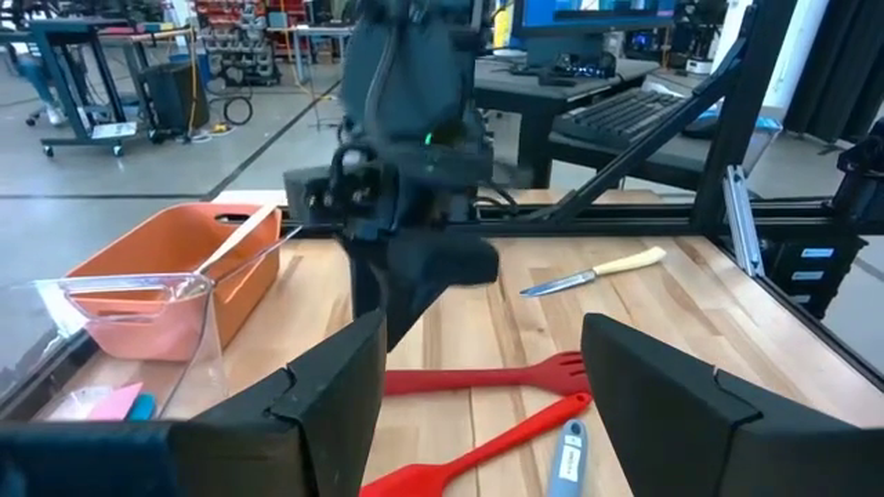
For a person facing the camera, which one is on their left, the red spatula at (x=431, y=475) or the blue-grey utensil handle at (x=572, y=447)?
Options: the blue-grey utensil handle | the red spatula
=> the blue-grey utensil handle
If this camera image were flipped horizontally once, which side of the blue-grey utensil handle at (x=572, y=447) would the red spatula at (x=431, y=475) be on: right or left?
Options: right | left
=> right
